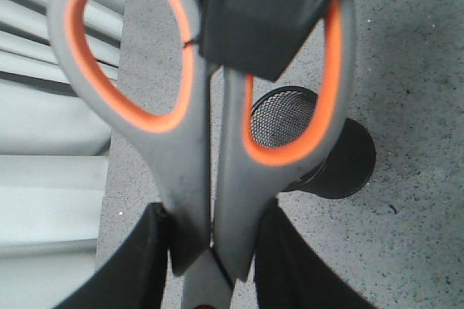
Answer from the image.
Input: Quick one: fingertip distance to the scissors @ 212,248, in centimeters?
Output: 0.6cm
